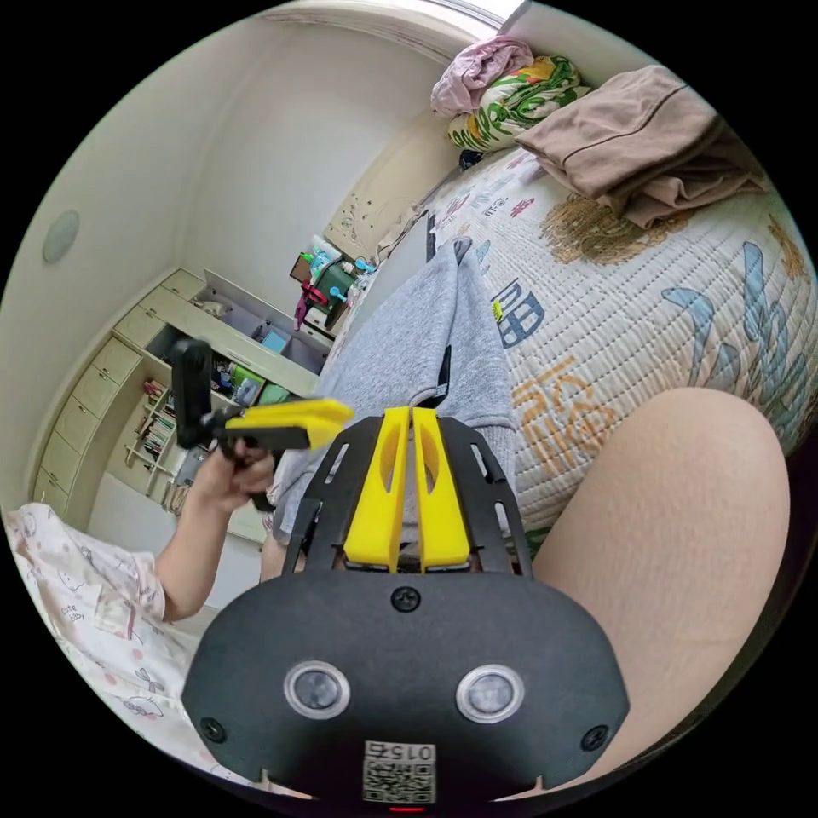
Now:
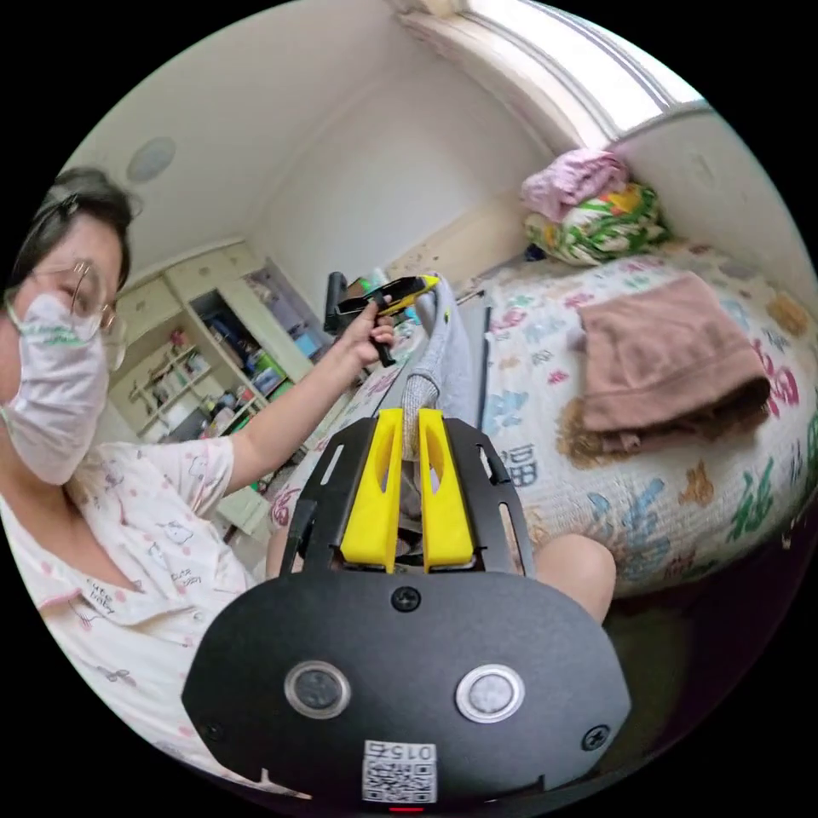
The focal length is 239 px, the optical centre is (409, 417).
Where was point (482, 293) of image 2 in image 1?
[425, 213]
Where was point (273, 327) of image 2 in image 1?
[237, 337]
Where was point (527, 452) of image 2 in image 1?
[513, 290]
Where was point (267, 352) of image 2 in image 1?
[238, 363]
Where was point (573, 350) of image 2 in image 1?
[532, 182]
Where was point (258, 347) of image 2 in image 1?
[228, 362]
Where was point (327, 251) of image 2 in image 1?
[260, 238]
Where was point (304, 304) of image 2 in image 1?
[259, 303]
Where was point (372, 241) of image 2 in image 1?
[300, 212]
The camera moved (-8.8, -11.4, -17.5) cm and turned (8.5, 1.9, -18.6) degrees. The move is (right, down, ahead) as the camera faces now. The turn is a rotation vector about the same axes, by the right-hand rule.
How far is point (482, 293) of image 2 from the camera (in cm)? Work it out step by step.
Same point in image 1: (425, 213)
Lens distortion: too large to triangulate
Estimated depth ≈ 153.3 cm
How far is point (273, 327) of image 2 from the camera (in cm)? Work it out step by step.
Same point in image 1: (237, 337)
Lens distortion: too large to triangulate
Estimated depth ≈ 268.3 cm
